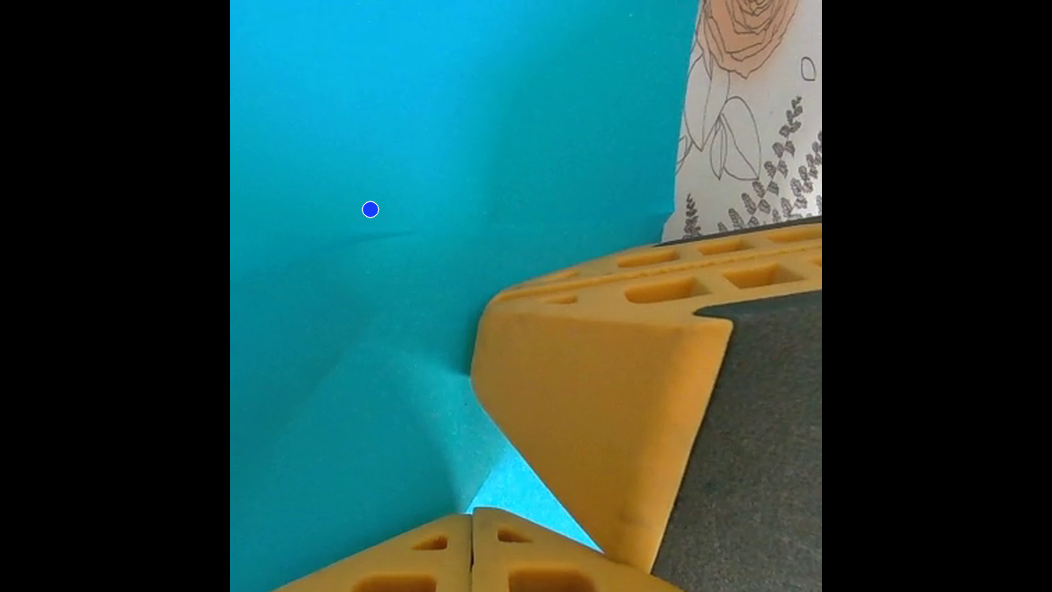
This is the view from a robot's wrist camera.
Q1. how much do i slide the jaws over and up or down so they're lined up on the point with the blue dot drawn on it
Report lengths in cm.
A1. 1.4 to the left, 5.5 up

